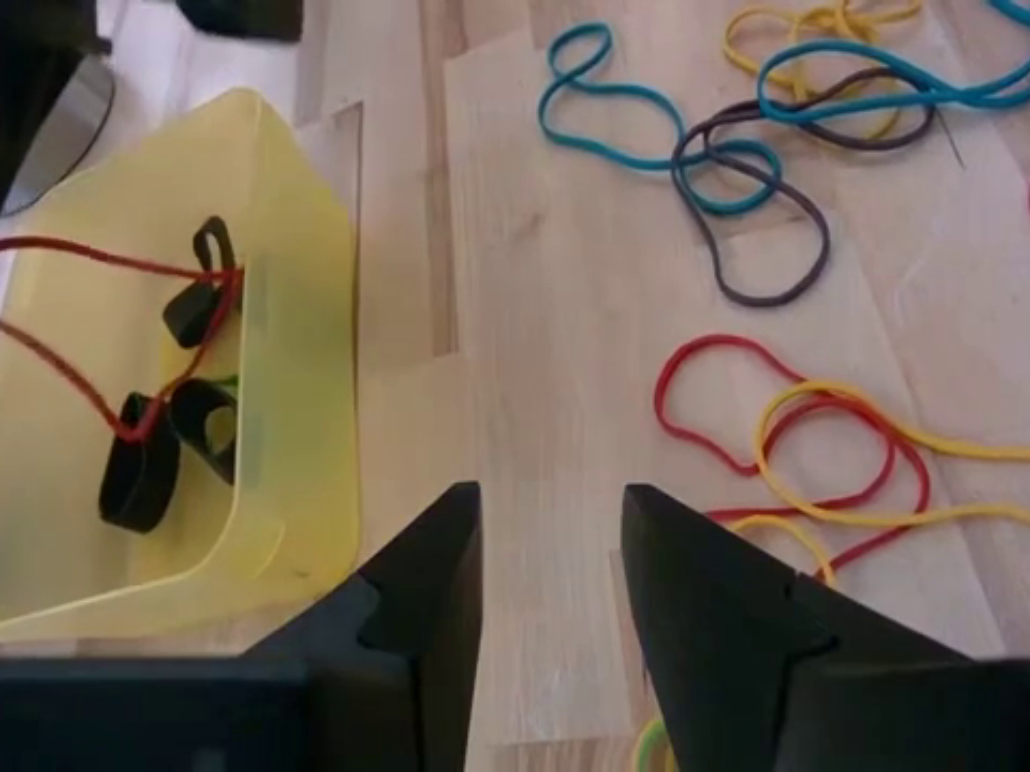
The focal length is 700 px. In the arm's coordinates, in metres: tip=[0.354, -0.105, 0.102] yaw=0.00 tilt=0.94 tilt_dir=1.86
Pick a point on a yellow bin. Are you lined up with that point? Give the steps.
Yellow bin: pixel (43, 575)
Where the gripper would land, going straight down: (659, 631)
Error right in the picture ≈ -0.211 m
Error up in the picture ≈ 0.031 m
Picture right, in the arm's axes = (cos(yaw), sin(yaw)) = (cos(0.00), sin(0.00)) = (1.000, 0.000)
Picture up, in the arm's axes = (-sin(yaw), cos(yaw)) = (0.000, 1.000)
Move = error right · picture right + error up · picture up = -0.211 · (1.000, 0.000) + 0.031 · (0.000, 1.000) = (-0.211, 0.031) m
New position = tip + move = (0.354, -0.105) + (-0.211, 0.031) = (0.143, -0.074) m
Distance to move = √((-0.211)² + 0.031²) = 0.213 m
Lined up (within 0.02 m)? 0.213 ≥ 0.02, so no
